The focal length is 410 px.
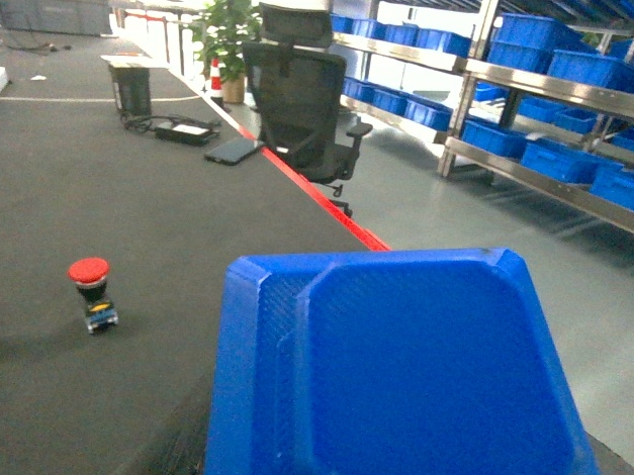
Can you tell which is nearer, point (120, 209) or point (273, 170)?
point (120, 209)

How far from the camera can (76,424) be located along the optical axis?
367 mm

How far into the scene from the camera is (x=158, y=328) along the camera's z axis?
0.477m

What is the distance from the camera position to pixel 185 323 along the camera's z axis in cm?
48.9

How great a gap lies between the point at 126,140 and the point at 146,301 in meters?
0.647

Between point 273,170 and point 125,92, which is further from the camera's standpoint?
point 125,92

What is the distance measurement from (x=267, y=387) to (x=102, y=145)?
1.074 meters

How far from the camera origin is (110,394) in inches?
15.59

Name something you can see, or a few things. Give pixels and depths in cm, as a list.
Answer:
- red push-button [92,292]: 43.9 cm

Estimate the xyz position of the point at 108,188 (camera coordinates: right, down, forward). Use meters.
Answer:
(-0.398, -0.094, 0.788)

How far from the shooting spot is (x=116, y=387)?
0.403m

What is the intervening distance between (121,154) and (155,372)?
678mm

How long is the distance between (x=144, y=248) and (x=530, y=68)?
2.702 metres

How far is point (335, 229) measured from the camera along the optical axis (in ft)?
2.437

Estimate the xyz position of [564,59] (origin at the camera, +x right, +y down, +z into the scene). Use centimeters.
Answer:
(143.9, -104.0, 235.4)

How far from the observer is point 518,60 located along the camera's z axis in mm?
2584

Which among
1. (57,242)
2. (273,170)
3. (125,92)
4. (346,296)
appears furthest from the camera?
(125,92)

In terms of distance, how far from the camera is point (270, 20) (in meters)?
1.713
